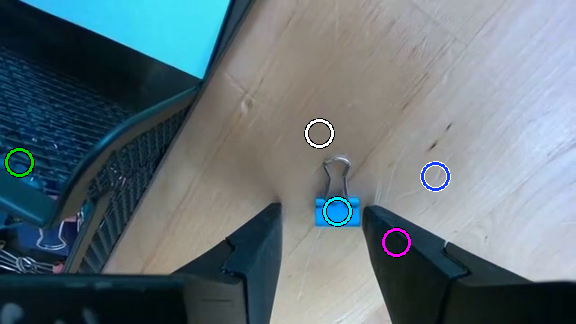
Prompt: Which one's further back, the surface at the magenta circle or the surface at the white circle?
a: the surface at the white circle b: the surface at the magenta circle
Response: a

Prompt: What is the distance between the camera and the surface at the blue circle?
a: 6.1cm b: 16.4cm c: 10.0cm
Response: c

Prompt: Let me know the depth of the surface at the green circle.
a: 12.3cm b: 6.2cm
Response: b

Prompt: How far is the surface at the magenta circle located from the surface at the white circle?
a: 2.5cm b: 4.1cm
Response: b

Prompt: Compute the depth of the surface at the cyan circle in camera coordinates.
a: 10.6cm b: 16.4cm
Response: a

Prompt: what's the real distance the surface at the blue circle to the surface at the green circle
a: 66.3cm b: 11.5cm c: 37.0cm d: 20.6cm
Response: b

